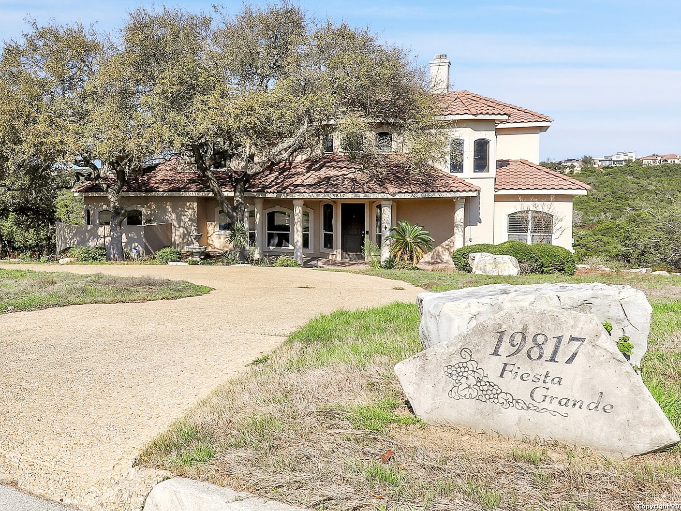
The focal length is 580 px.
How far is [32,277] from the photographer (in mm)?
13793

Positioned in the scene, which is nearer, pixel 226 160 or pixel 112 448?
pixel 112 448

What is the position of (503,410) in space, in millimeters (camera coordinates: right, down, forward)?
(1165, 1104, 4168)

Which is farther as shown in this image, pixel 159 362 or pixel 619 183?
pixel 619 183

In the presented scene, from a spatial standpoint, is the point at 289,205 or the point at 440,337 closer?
the point at 440,337

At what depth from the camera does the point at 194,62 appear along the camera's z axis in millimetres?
18584

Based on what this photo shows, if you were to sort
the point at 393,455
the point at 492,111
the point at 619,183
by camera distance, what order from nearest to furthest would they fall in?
1. the point at 393,455
2. the point at 492,111
3. the point at 619,183

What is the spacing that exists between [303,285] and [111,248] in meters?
12.1

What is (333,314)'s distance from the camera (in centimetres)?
928

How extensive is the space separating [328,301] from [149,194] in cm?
1562

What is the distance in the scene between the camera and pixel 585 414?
12.8 feet

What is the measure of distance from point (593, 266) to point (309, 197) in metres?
9.93

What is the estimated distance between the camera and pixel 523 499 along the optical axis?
131 inches

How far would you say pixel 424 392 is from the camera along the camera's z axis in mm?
4415

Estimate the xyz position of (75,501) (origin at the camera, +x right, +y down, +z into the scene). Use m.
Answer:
(-1.75, 1.62, 3.85)

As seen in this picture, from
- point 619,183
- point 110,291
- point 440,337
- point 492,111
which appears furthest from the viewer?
point 619,183

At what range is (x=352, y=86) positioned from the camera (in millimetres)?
18812

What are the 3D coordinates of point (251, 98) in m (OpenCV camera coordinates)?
(-2.74, -4.80, 17.94)

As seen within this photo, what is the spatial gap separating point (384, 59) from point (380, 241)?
6.65m

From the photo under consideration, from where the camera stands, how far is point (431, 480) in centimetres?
357

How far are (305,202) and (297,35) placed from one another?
21.7 ft

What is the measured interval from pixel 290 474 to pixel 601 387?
2108mm

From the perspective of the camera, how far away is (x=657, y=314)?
26.1 ft
